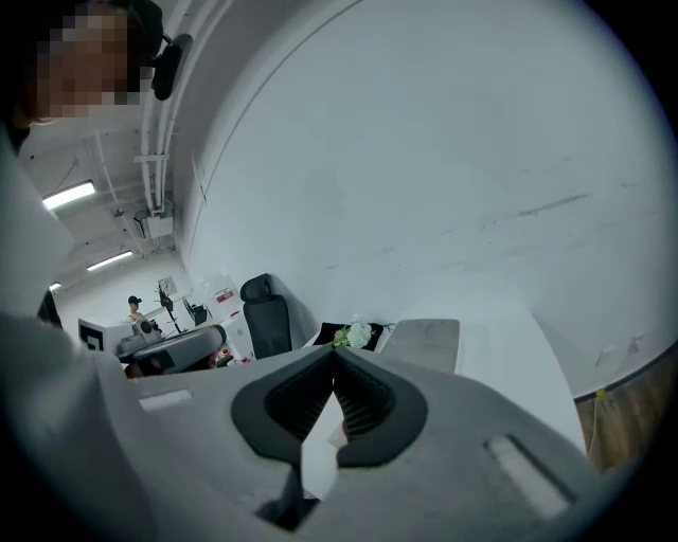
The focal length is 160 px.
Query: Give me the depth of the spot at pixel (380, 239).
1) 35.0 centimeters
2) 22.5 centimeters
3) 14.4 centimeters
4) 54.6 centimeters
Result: 4
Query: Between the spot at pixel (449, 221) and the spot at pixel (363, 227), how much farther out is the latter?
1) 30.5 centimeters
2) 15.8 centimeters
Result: 2
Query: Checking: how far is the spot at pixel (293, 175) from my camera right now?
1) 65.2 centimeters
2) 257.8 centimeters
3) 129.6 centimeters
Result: 1
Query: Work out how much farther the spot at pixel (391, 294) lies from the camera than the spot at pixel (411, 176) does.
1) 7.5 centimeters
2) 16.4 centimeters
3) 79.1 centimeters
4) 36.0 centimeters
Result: 2
